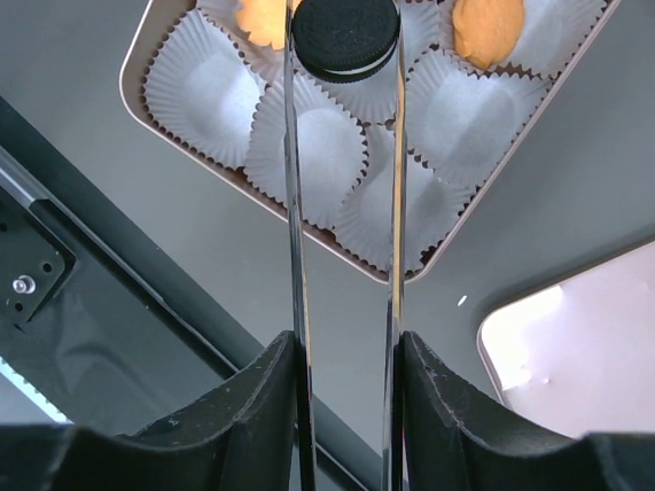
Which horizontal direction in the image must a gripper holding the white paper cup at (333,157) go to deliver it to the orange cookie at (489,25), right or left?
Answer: right
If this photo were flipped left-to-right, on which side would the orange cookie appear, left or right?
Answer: left
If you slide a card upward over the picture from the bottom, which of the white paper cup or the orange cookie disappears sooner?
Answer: the white paper cup
